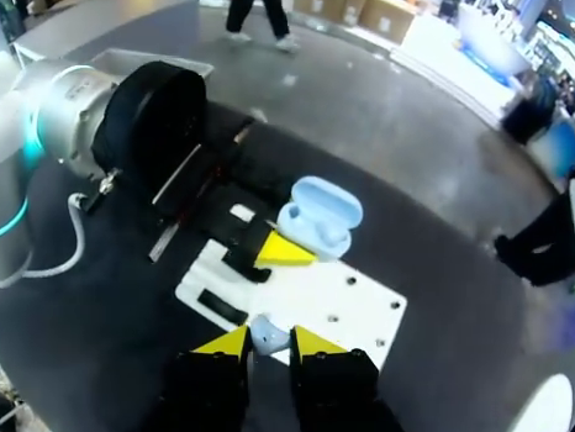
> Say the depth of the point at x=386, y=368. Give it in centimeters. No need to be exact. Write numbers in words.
Thirty-one centimetres.
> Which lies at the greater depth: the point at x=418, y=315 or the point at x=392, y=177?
The point at x=392, y=177.
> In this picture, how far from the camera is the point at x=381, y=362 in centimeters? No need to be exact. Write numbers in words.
Thirty-one centimetres.
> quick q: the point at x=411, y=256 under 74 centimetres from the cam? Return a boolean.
True
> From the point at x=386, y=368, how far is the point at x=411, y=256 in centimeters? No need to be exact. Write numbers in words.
Nineteen centimetres.
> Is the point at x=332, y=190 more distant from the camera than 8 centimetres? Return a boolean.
True
